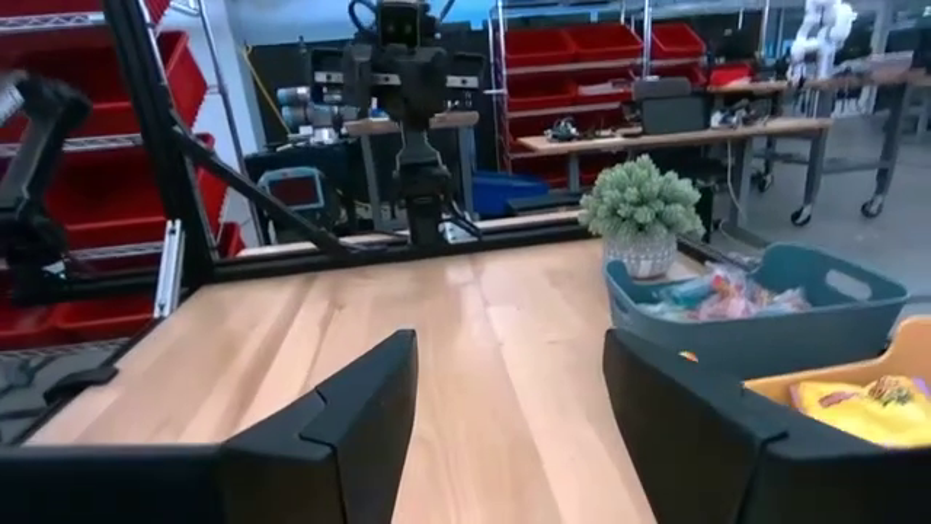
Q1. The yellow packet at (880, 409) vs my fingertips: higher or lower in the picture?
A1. lower

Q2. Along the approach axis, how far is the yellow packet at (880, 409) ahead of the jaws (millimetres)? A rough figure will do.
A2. 132mm

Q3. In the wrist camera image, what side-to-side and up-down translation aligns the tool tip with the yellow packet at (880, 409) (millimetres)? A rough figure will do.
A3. 230mm right / 121mm down

